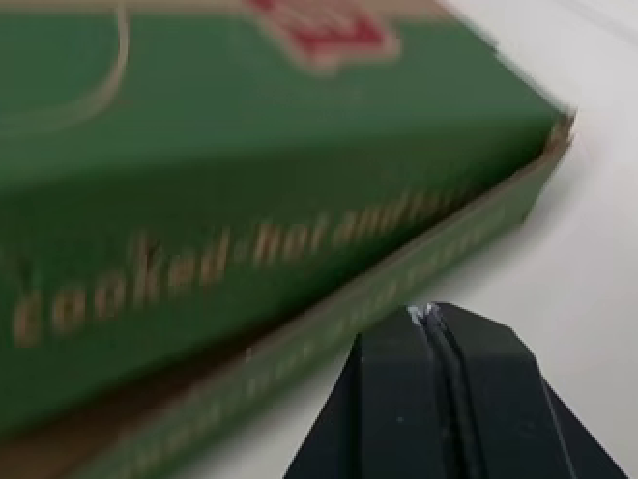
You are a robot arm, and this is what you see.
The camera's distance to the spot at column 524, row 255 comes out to 21.2 centimetres.
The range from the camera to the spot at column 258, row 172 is 13.3 centimetres.
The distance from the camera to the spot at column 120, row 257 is 12.2 centimetres.
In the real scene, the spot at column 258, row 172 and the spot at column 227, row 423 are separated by 6.8 centimetres, point to point.
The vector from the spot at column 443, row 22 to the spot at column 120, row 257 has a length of 12.0 centimetres.
